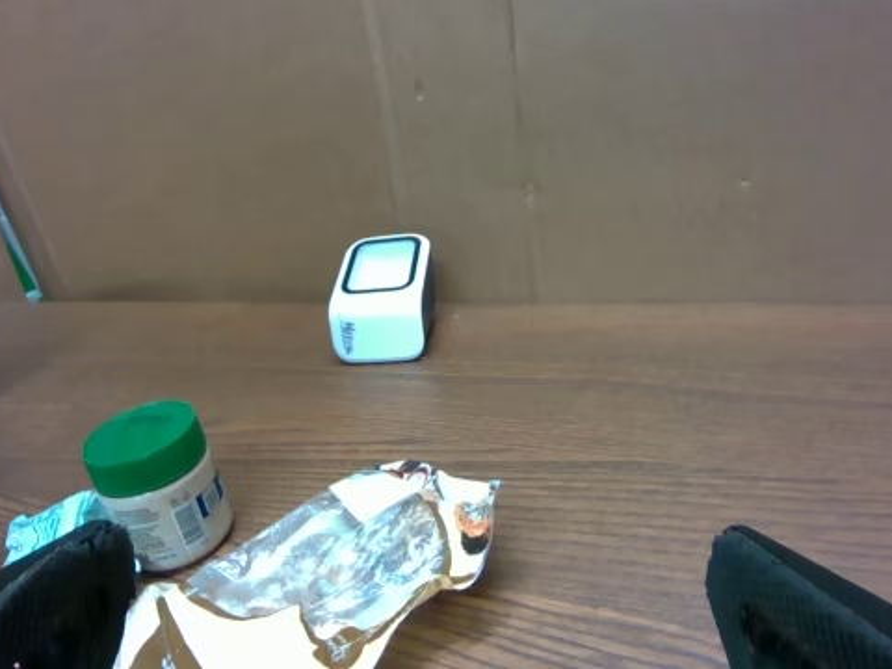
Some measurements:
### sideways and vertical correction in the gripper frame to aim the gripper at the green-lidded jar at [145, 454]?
It's 6 inches to the left and 5 inches down.

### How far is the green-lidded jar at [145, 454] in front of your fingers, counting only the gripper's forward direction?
Estimated 8 inches.

